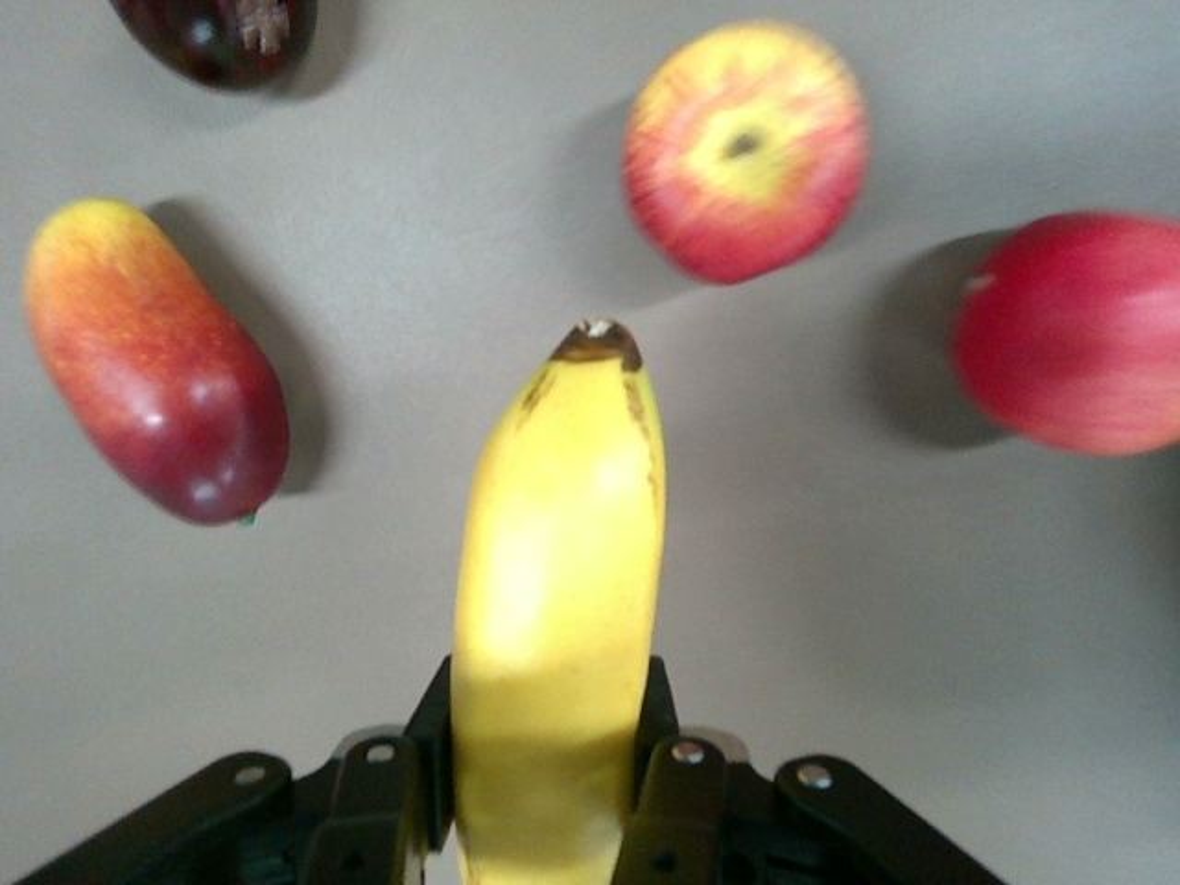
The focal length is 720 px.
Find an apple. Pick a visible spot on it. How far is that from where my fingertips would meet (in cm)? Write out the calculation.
Where the fingertips would meet: pixel (551, 720), depth: about 16.4 cm
Apple: pixel (1066, 323), depth: about 20.2 cm
Ahead = object depth - fingertip depth = 20.2 - 16.4 = 3.8 cm
Right of the fingertips: about 14.4 cm
Down from the fingertips: about -9.8 cm
Straight-line distance = sqrt(ahead^2 + right^2 + down^2) = sqrt(3.8^2 + 14.4^2 + (-9.8)^2) = 17.8 cm
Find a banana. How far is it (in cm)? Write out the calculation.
Location: (563, 542)
Edge pixels: (458, 593), (653, 615)
Size in the image = sqrt((653 - 458)^2 + (615 - 593)^2) = 196 px
True size: about 3.5 cm
Distance from the camera = focal length * true size / size in the image = 720 * 3.5 / 196 = 12.9 cm
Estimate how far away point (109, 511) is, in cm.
31.7
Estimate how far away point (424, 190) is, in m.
0.266
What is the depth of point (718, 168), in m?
0.202
